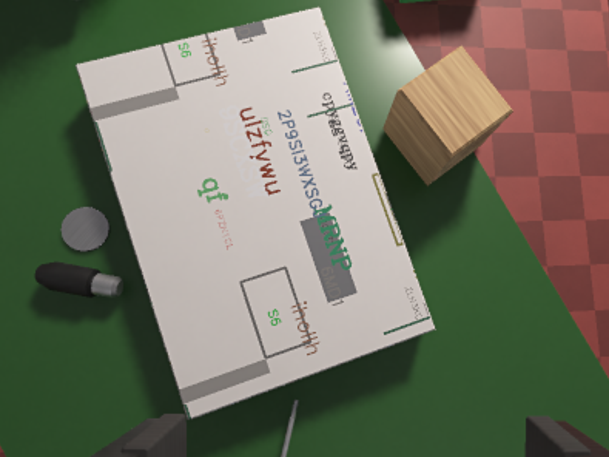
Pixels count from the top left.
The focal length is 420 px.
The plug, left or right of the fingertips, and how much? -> 150 mm to the left.
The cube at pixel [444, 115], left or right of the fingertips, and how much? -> 48 mm to the right.
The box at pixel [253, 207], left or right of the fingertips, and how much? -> 56 mm to the left.
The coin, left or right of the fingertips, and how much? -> 156 mm to the left.
